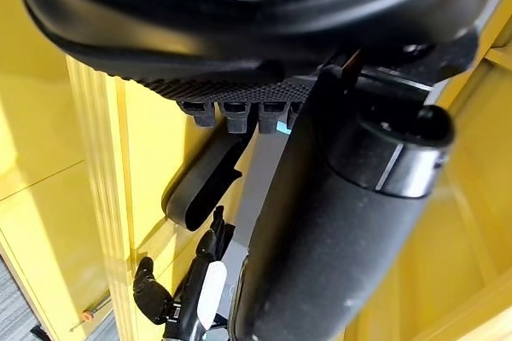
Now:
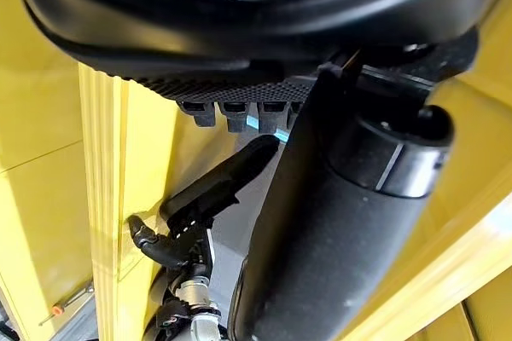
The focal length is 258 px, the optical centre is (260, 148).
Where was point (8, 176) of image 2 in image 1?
[31, 193]
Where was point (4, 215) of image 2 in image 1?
[29, 229]
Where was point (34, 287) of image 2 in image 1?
[63, 296]
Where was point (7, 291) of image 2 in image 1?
[37, 300]
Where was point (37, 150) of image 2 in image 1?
[58, 165]
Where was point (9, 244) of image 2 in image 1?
[36, 256]
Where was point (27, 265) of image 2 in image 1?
[55, 275]
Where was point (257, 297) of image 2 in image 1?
on the gripper
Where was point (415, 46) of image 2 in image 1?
on the gripper
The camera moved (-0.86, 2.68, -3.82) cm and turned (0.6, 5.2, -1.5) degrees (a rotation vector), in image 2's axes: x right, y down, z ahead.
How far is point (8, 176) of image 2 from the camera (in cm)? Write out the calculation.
Same point in image 1: (31, 193)
Lens distortion: small
Corrected for the turn = (31, 193) rotated by (-0.6, -5.2, 1.5) degrees = (-16, 193)
Parallax in x = -16 − 8 = -24 px
Pixels from centre = -16 − 260 = -276 px
Depth = (focal length × move right − pixels from centre × move ahead) / parallax = (258 × (-0.86) − (-276) × (-3.82)) / (-24) = (-221.88 − 1054.32) / (-24) = -1276.2 / (-24) = 53.2 cm
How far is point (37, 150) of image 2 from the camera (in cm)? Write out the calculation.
Same point in image 1: (58, 165)
Lens distortion: small
Corrected for the turn = (58, 165) rotated by (-0.6, -5.2, 1.5) degrees = (17, 163)
Parallax in x = 17 − 37 = -20 px
Pixels from centre = 17 − 260 = -243 px
Depth = (focal length × move right − pixels from centre × move ahead) / parallax = (258 × (-0.86) − (-243) × (-3.82)) / (-20) = (-221.88 − 928.26) / (-20) = -1150.14 / (-20) = 57.5 cm
